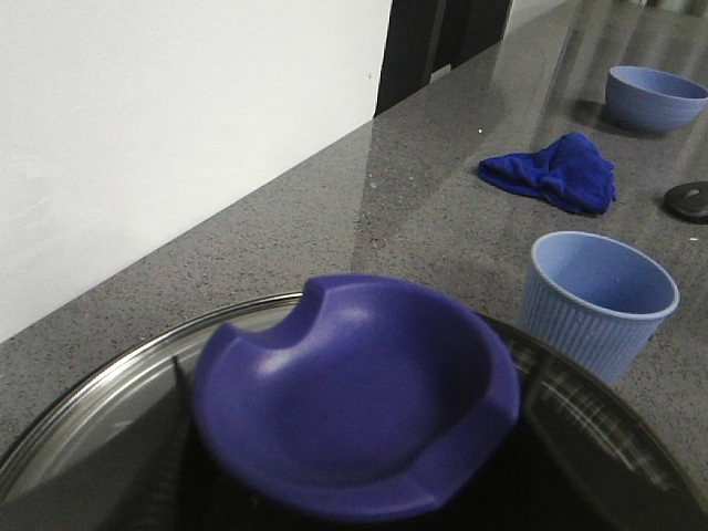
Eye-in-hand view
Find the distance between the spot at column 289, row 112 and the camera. 56.5 centimetres
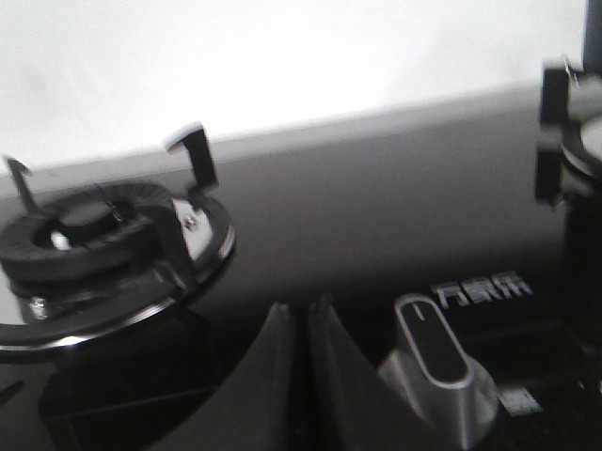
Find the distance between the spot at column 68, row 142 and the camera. 54.3 centimetres
